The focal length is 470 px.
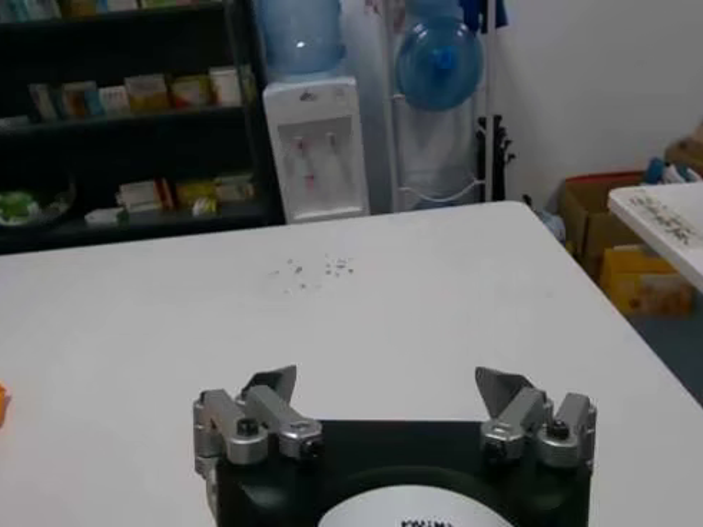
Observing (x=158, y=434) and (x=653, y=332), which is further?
(x=653, y=332)

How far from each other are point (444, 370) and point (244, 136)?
1.661 metres

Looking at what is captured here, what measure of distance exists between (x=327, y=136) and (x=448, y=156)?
2.075 ft

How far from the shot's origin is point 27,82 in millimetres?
1821

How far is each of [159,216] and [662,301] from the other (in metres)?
1.888

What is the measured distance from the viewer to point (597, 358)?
404mm

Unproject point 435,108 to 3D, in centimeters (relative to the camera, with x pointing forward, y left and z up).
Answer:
(149.5, -27.1, 49.7)

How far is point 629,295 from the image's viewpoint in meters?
1.665

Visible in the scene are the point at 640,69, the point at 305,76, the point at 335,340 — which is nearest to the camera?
the point at 335,340

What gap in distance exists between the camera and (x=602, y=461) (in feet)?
1.045

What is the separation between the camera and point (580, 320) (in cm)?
45.2

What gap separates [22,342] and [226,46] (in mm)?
1520

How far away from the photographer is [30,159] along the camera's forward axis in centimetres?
192.3

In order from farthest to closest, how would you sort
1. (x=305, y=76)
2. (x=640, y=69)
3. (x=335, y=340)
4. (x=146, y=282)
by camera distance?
1. (x=640, y=69)
2. (x=305, y=76)
3. (x=146, y=282)
4. (x=335, y=340)

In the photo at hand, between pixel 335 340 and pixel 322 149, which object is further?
pixel 322 149

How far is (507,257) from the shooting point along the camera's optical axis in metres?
0.576

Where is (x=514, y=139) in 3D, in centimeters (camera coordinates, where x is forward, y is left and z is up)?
(193.0, -68.0, 51.5)

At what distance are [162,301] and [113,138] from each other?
1582mm

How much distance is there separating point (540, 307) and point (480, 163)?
1.458 m

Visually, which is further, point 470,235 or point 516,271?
point 470,235

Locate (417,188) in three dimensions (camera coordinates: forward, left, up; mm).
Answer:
(2000, -282, 320)

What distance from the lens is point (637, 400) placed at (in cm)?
35.9

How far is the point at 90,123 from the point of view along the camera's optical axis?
164.3 centimetres
